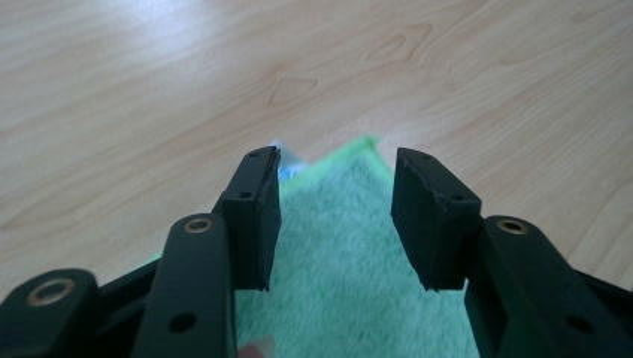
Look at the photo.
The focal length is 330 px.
Which object, the spot at (239,249) or the spot at (378,130), has more distance to the camera? Tell me briefly.
Farther: the spot at (378,130)
How far does the spot at (518,172) sit from the spot at (378,130)? Tell me briefly.
Close to 7.9 cm.
Checking: how far is the spot at (417,29) from my camera right now? Tell me briefly.
Close to 21.6 cm.
Quick check: how far is the spot at (417,29) from the spot at (85,142)? Tell me briefly.
Estimated: 20.5 cm.
Depth of the spot at (85,142) from the viewer? Answer in a sentence.
It's roughly 15.0 cm from the lens.
